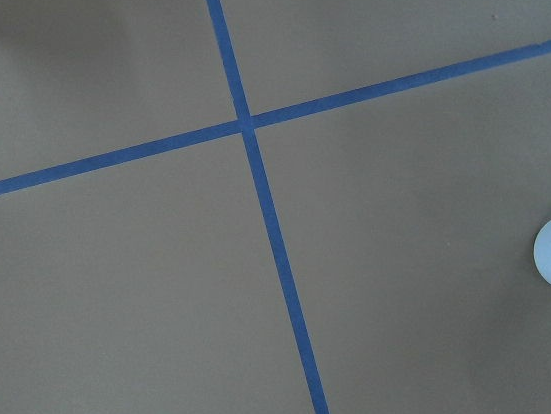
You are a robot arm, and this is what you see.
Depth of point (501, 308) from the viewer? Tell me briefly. 35.8 centimetres or so.
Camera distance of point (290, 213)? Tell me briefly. 35.1 centimetres or so.
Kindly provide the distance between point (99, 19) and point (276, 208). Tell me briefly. Roughly 19.5 centimetres.
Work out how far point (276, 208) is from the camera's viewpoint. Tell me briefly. 35.1 centimetres or so.
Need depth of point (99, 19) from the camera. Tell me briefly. I'd estimate 34.7 centimetres.
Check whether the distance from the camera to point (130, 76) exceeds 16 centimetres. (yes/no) yes
